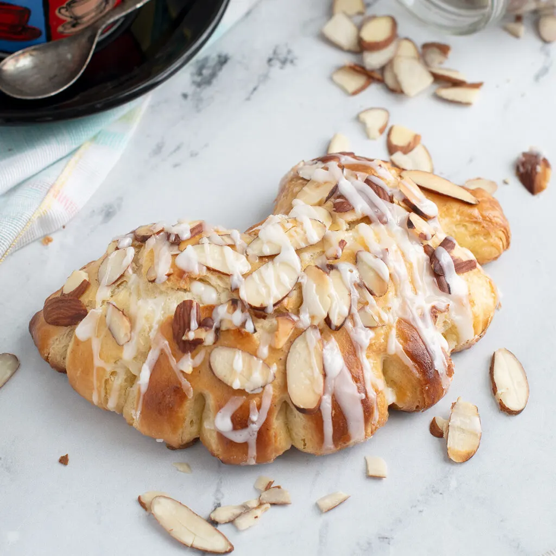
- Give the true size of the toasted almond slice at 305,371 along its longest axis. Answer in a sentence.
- It's 2.2 cm long.
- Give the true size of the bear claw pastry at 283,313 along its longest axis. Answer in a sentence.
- It's 12.6 cm long.
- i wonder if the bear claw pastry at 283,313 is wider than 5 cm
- Yes
